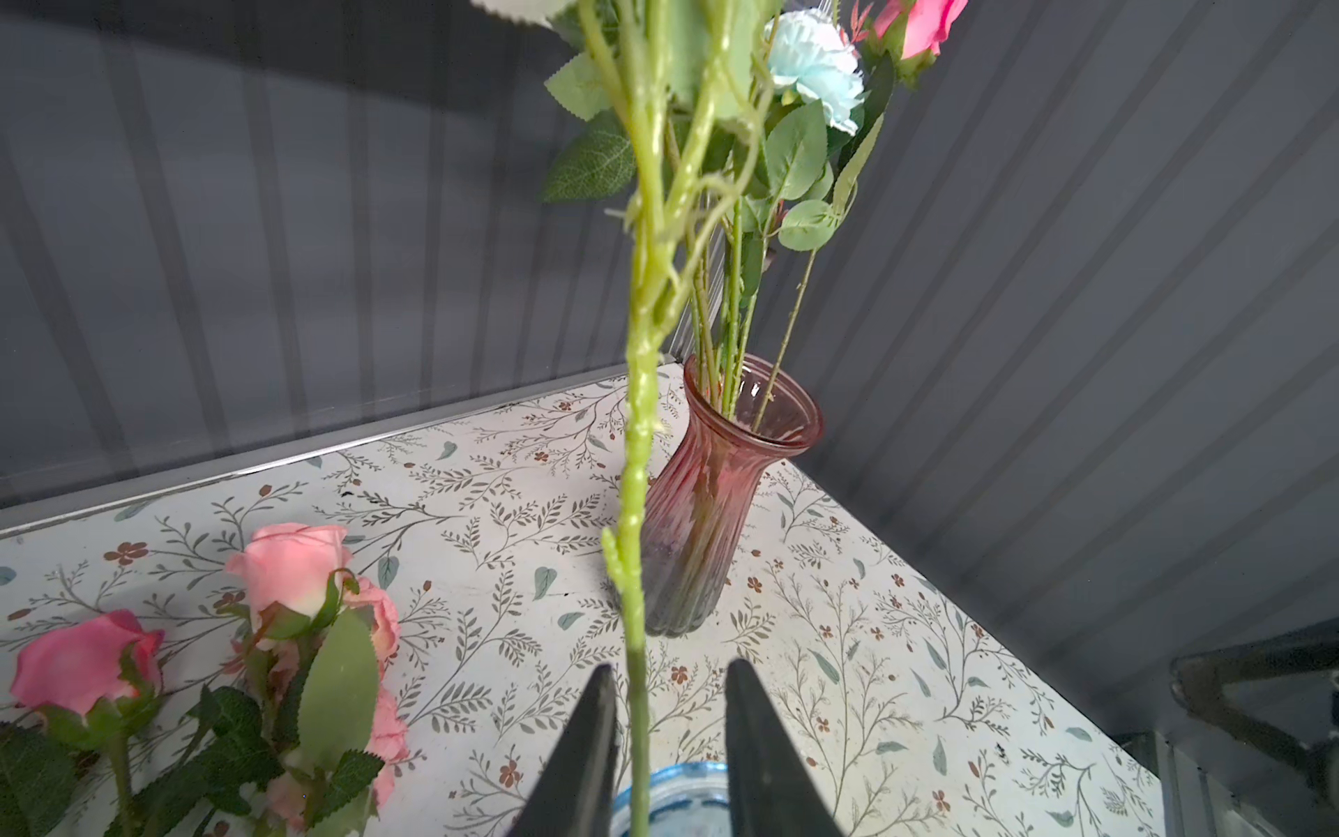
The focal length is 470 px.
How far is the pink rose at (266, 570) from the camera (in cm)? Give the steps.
Real size ≈ 6.1 cm
Edges: (226, 570), (335, 570)
Size in the image = 335 - 226 = 109 px
Depth = focal length · real size / size in the image = 470 · 6.1 / 109 = 26.3 cm
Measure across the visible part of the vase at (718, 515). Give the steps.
Real size ≈ 21.6 cm
Edges: (685, 632), (764, 361)
Size in the image = √((764 - 685)² + (632 - 361)²) = 282 px
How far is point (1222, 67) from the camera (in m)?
0.381
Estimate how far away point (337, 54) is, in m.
0.313
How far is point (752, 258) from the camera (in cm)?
30.5
